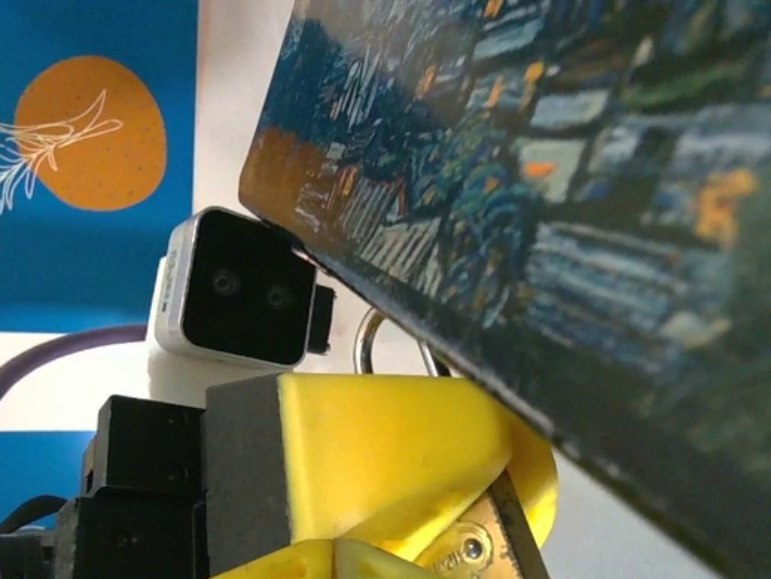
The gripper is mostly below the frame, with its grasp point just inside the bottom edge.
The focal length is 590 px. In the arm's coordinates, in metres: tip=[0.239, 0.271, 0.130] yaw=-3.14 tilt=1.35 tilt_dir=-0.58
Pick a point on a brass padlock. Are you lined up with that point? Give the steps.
Brass padlock: pixel (503, 548)
Where the gripper would land if lowered straight down: (445, 559)
Offset right in the picture ≈ 0.008 m
Offset up in the picture ≈ 0.004 m
Picture right, in the arm's axes = (cos(yaw), sin(yaw)) = (cos(-3.14), sin(-3.14)) = (-1.000, -0.002)
Picture up, in the arm's axes = (-sin(yaw), cos(yaw)) = (0.002, -1.000)
Move = offset right × picture right + offset up × picture up = 0.008 × (-1.000, -0.002) + 0.004 × (0.002, -1.000) = (-0.008, -0.004) m
Target = tip + move = (0.239, 0.271) + (-0.008, -0.004) = (0.231, 0.267) m
Distance to move = √((-0.008)² + (-0.004)²) = 0.009 m
Lined up (within 0.02 m)? 0.009 < 0.02, so yes
